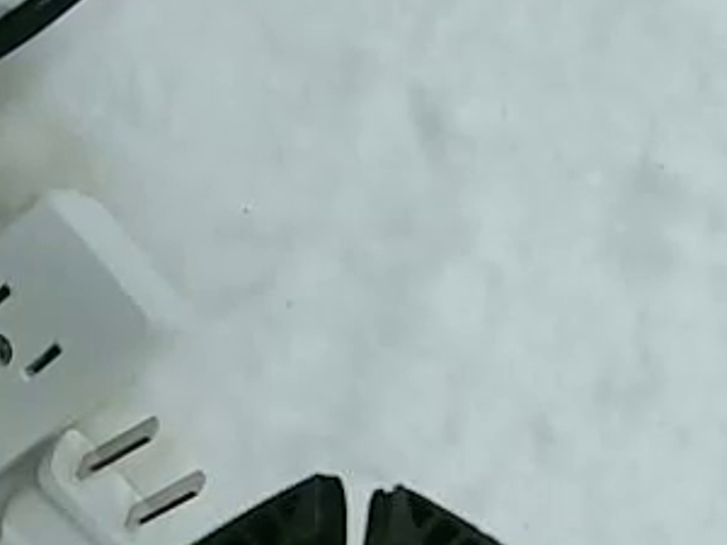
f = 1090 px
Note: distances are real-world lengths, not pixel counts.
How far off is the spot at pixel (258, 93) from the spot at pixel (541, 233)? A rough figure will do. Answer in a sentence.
The spot at pixel (258, 93) lies at a distance from the spot at pixel (541, 233) of about 2 in.
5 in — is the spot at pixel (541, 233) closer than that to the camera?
No.
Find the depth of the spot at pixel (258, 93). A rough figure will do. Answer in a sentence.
The spot at pixel (258, 93) sits 8 in from the camera.
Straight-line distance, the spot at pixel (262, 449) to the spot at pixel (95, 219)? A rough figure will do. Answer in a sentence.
Going straight from the spot at pixel (262, 449) to the spot at pixel (95, 219) covers 2 in.
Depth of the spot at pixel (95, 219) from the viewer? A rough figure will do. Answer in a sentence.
The camera sees the spot at pixel (95, 219) at a depth of 7 in.
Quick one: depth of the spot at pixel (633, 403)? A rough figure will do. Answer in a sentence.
From the viewpoint of this photo, the spot at pixel (633, 403) is 8 in away.
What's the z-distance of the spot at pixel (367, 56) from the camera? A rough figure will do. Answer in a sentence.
From the lens, the spot at pixel (367, 56) is about 8 in away.
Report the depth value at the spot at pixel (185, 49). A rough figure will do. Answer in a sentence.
The range from the camera to the spot at pixel (185, 49) is 8 in.
